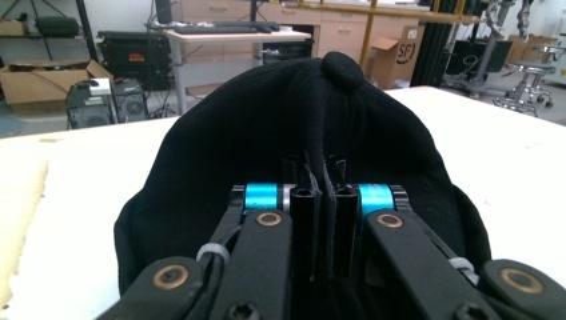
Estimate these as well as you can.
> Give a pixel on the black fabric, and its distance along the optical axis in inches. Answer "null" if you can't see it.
[321, 180], 4 in
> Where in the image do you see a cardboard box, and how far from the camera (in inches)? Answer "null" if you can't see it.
[397, 55], 112 in
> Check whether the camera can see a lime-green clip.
Nope
